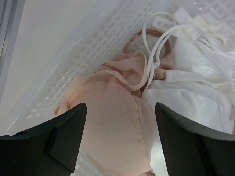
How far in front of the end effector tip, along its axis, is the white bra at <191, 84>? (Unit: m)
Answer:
about 0.047 m
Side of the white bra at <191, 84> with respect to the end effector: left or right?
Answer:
right
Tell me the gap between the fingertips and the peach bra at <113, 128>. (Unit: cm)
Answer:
about 3.8 cm
